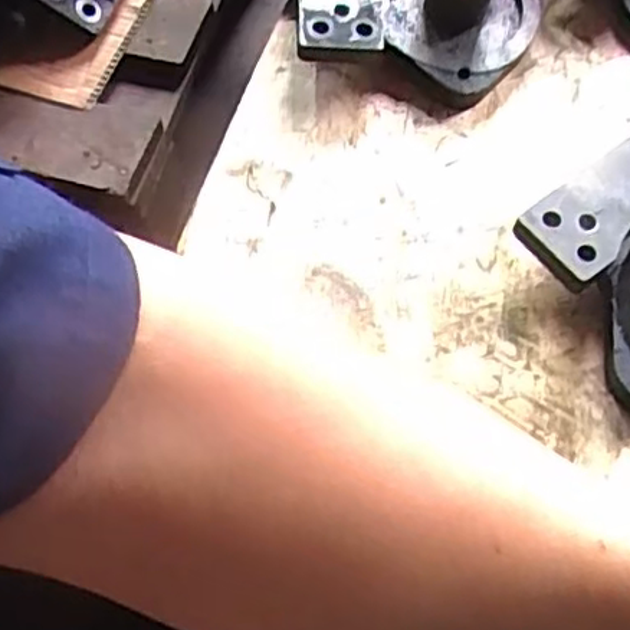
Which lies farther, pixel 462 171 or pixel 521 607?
pixel 462 171

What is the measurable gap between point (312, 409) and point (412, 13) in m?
0.49

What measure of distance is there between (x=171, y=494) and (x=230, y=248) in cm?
40.5

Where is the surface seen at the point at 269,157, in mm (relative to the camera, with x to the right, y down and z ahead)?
(-31, -109, 591)

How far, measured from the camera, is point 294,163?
589mm

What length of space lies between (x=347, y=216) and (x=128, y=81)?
21.9cm

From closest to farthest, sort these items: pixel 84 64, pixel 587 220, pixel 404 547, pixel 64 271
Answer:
pixel 64 271 < pixel 404 547 < pixel 587 220 < pixel 84 64

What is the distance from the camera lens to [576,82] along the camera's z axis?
2.059 ft

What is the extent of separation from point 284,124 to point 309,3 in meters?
0.08

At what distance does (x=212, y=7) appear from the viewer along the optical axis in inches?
26.12

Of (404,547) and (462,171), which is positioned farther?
(462,171)

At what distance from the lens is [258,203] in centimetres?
58.6

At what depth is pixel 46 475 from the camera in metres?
0.18

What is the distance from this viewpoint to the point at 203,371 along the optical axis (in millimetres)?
184

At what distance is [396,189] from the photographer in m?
0.59

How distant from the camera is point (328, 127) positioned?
0.59m

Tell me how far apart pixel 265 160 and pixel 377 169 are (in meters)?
0.08

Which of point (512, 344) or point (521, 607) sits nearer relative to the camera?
point (521, 607)

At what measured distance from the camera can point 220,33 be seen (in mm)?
719

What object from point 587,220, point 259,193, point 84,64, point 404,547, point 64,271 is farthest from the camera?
point 84,64

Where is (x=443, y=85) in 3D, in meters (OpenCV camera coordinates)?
(0.090, -0.160, 0.593)

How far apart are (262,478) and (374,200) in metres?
0.41

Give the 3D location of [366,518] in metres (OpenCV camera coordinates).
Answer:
(0.011, 0.045, 0.191)
